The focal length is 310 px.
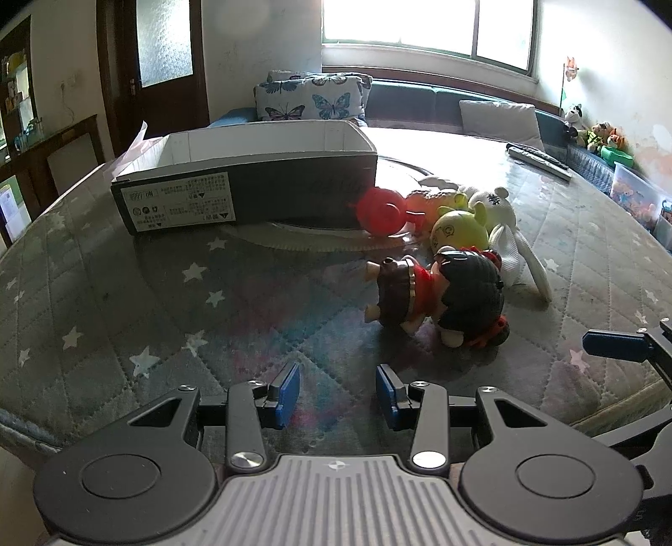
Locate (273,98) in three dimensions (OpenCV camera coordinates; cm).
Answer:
(-35.5, -107.9, 144.0)

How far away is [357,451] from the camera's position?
0.472 feet

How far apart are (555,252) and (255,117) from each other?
172.0cm

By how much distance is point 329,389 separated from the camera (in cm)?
17.1

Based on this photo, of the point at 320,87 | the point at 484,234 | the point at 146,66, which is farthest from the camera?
the point at 146,66

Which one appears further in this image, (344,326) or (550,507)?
(344,326)

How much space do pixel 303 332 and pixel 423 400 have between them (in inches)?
4.78

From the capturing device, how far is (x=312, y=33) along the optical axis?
1.46 m

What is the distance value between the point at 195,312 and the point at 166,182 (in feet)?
0.45

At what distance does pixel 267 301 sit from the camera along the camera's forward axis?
0.733 feet

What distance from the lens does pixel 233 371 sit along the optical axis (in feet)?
0.59

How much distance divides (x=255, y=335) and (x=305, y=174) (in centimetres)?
16.2

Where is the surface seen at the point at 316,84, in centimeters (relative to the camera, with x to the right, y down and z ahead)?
(-11.5, -113.8, 140.8)

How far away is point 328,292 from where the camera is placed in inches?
9.09

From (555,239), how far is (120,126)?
2.70m

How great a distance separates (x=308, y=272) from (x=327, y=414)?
0.12 meters

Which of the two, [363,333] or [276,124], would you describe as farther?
[276,124]

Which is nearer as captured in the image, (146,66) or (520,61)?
(146,66)

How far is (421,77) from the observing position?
186.4 cm

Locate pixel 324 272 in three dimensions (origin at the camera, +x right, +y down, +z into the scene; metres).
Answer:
(-0.011, -0.018, 0.248)

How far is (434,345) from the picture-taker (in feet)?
0.63

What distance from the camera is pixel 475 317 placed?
172 millimetres

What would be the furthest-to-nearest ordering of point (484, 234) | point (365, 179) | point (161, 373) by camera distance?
point (365, 179) → point (484, 234) → point (161, 373)
